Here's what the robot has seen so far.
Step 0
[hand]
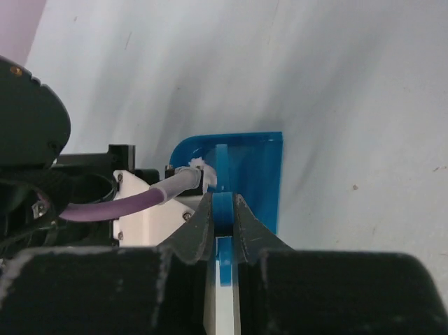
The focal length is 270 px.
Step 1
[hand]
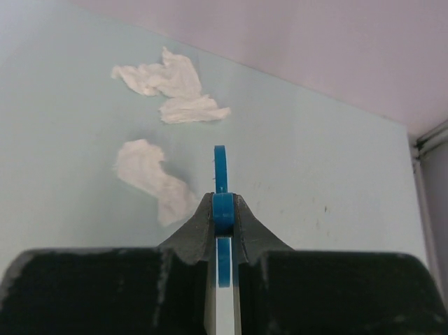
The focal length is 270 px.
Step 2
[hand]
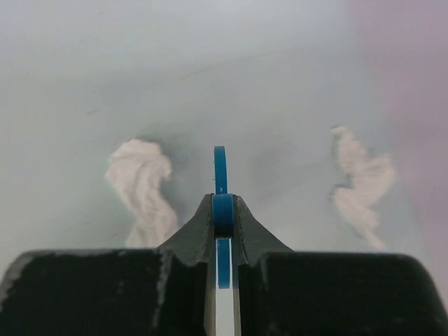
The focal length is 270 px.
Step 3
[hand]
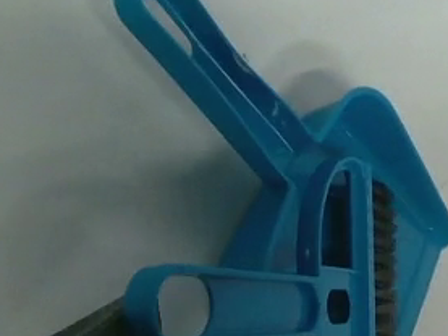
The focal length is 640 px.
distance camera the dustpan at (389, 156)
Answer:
24.8 cm
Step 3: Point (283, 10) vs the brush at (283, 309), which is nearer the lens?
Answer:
the brush at (283, 309)
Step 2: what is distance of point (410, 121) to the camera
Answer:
44.9 cm
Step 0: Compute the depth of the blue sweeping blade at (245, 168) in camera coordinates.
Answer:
26.1 cm
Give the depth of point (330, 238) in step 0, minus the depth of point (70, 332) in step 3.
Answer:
10.5 cm
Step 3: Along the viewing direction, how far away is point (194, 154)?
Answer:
20.4 cm
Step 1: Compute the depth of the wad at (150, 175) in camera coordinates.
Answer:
34.9 cm
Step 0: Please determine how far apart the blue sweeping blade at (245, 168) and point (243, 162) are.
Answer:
0.6 cm
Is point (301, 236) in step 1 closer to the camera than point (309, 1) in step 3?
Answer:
no
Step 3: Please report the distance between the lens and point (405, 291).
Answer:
26.1 cm
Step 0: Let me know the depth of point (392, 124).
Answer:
21.1 cm
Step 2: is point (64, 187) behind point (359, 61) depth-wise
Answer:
no
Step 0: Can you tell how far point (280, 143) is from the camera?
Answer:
24.9 cm
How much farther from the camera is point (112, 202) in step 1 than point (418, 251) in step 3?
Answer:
6.0 cm
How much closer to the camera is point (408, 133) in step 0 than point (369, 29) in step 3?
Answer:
6.6 cm
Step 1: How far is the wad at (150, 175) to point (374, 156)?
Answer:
38.3 cm
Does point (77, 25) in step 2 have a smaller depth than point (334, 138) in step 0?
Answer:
no
